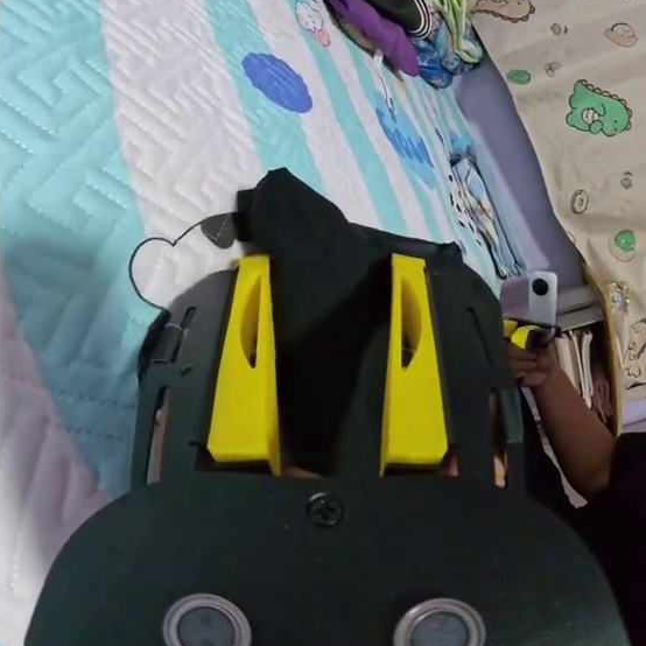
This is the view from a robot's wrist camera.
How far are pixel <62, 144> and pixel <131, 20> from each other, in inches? 4.3 in
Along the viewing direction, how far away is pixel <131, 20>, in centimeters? 12.3 cm
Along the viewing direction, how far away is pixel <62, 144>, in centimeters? 10.1 cm
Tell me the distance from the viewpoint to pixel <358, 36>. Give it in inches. 16.0 in
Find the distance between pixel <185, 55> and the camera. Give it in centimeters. 15.8 cm
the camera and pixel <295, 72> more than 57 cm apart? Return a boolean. False
